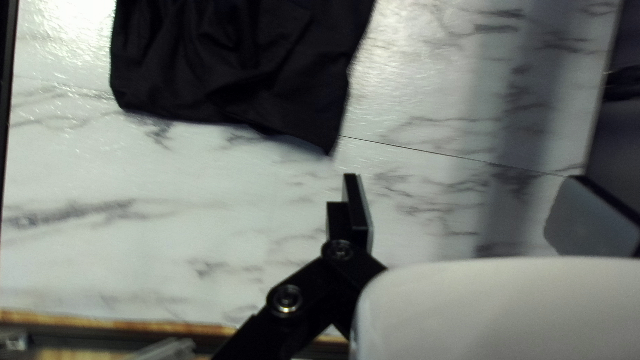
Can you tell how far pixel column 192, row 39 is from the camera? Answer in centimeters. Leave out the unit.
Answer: 40.6
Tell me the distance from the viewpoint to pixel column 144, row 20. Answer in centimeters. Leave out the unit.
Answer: 39.8
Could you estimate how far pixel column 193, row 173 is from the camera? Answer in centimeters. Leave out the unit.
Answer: 43.7
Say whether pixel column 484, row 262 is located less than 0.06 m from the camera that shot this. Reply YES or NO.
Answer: NO
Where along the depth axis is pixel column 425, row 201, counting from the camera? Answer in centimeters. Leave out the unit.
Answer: 49.8
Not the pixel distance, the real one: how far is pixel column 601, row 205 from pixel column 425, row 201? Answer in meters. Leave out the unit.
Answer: 0.380
